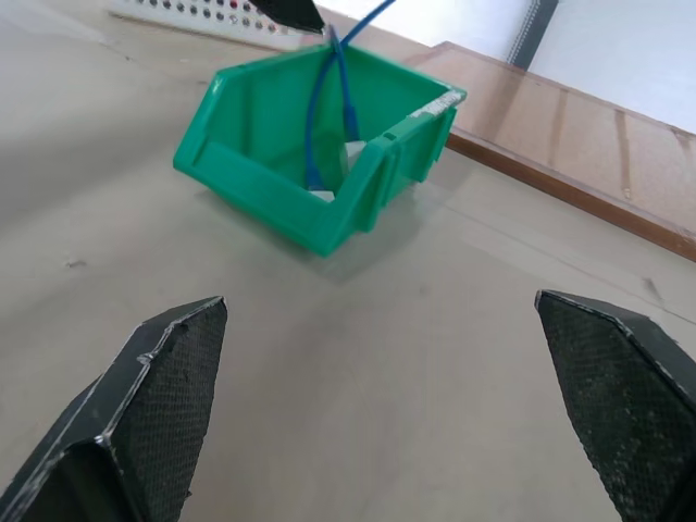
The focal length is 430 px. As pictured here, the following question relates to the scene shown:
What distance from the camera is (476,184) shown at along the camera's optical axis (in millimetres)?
361

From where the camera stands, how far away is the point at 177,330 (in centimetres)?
7.7

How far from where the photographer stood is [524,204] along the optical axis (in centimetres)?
35.1

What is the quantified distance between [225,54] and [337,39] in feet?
0.636

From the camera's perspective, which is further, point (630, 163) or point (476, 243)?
point (630, 163)

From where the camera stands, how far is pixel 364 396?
190 mm

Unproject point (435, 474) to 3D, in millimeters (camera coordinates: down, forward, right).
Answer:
(83, 166, 36)

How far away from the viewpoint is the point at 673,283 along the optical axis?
306 millimetres

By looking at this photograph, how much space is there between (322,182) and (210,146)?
7.9cm

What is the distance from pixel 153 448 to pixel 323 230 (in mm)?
174

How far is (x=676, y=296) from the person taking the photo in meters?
0.294

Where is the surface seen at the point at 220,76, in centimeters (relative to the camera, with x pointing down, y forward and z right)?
(-10.7, 24.7, -7.0)

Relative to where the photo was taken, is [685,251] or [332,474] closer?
[332,474]

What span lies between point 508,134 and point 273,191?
0.927 feet

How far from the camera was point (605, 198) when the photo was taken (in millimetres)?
360

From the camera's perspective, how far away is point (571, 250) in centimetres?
31.4

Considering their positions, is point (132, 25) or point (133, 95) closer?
point (133, 95)
